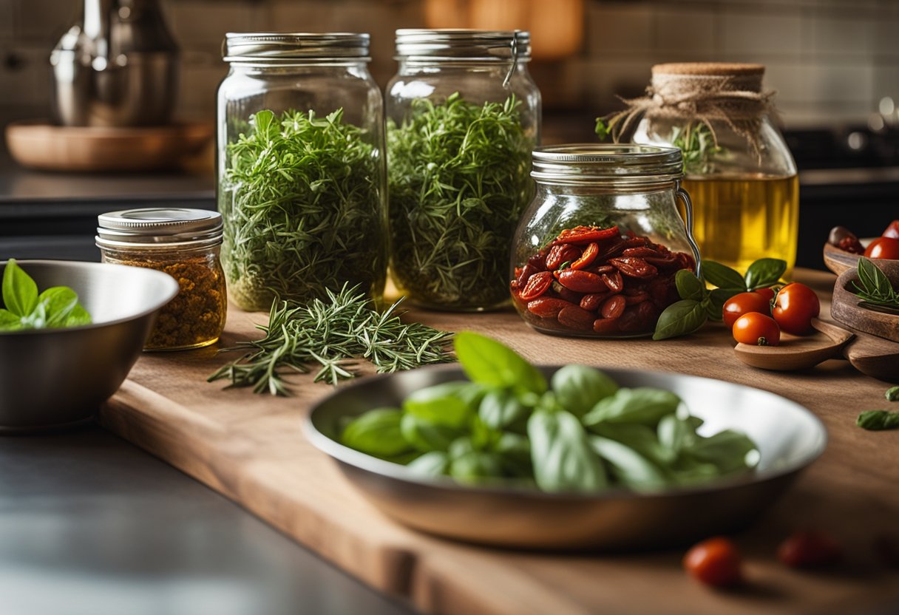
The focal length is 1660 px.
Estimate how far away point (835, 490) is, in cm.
75.2
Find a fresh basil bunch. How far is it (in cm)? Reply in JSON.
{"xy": [545, 429], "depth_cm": 69.3}
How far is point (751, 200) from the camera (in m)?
1.098
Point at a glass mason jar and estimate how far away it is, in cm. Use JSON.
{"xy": [301, 168], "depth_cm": 99.8}
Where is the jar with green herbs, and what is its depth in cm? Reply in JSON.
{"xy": [459, 162], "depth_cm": 102.5}
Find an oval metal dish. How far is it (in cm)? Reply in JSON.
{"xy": [578, 512], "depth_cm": 67.4}
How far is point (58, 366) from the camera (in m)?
0.817
